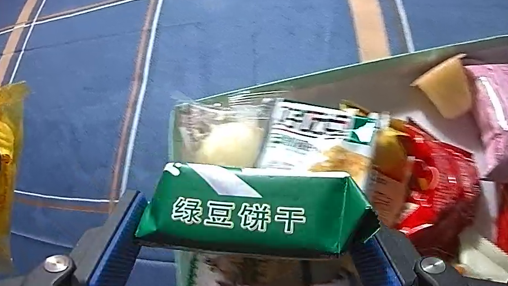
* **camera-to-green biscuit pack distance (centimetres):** 9.9
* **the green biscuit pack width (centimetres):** 2.5
